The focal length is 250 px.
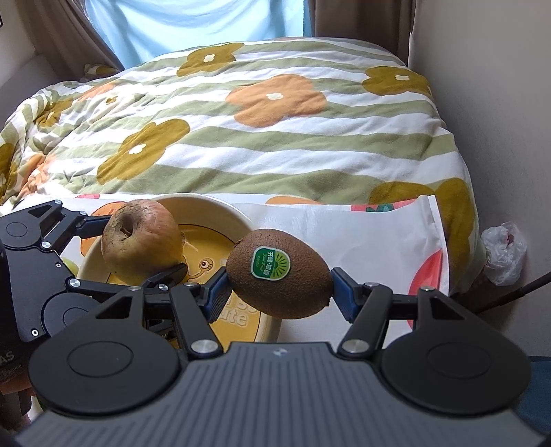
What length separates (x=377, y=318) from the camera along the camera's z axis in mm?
70

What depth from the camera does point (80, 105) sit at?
84.6cm

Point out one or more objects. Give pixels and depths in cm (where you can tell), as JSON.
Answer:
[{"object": "plastic bag", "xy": [502, 250]}, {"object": "white fruit-print cloth", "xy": [362, 234], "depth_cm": 22.7}, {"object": "brown kiwi", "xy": [279, 271], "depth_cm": 11.9}, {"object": "striped flower quilt", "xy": [275, 137], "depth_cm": 59.4}, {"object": "apple", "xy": [141, 240], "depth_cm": 17.2}, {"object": "wall", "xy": [499, 120]}]

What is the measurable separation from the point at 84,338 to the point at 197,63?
111.0cm

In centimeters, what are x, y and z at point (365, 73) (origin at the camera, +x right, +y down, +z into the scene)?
(29.3, -46.2, 73.8)

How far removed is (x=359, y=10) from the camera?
2.928ft

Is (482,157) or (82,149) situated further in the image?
(82,149)

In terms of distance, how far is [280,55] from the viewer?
83.0 cm

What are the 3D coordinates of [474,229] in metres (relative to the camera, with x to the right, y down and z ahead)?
(0.391, 0.037, 0.403)

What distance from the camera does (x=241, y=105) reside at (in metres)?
0.674

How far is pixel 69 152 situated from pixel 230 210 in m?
0.940

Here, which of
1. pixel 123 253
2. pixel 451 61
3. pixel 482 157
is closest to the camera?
pixel 123 253

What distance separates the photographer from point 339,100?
658 mm

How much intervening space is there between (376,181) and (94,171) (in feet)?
2.505

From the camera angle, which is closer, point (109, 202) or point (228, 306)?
point (228, 306)

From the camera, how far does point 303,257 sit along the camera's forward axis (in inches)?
4.92

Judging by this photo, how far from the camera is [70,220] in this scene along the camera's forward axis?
15.1 cm

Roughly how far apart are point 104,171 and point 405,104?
0.862m
